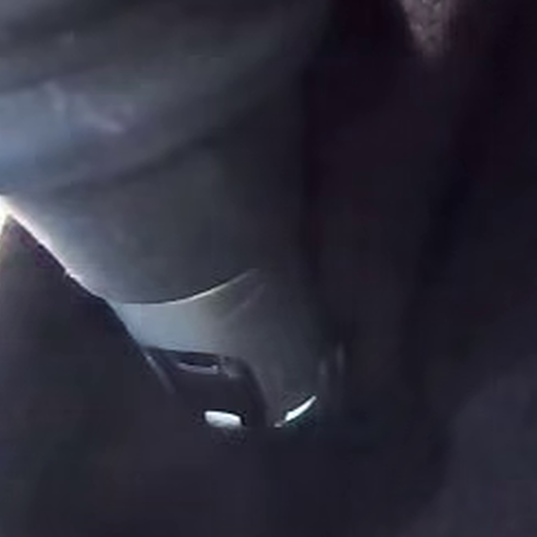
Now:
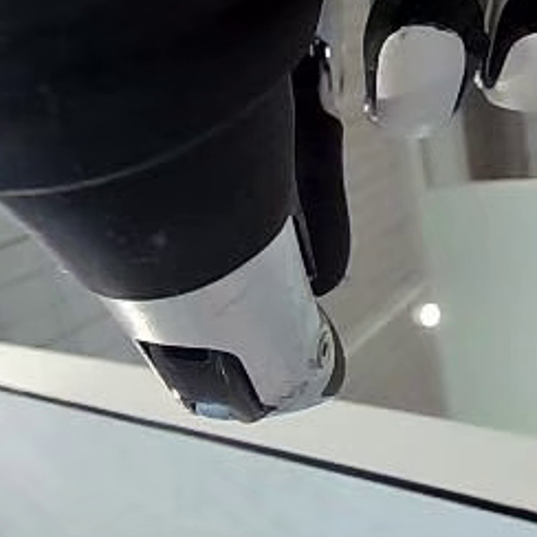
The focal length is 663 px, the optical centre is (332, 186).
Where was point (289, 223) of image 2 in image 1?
on the gripper
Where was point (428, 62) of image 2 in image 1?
moved
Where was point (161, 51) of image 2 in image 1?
on the gripper
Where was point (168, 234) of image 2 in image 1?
on the gripper
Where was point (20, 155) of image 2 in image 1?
on the gripper
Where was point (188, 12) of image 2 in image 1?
on the gripper
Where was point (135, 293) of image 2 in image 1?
on the gripper
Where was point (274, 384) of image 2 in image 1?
on the gripper
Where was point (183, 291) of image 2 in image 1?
on the gripper
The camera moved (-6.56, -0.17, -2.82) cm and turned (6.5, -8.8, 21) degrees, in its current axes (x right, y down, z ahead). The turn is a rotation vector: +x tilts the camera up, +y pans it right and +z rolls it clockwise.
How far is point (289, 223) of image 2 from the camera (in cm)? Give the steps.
Same point in image 1: it moves with the camera, so can't triangulate
Depth ≈ 8.0 cm
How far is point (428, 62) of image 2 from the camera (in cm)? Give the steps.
Same point in image 1: it moved, so can't triangulate
Depth ≈ 12.8 cm
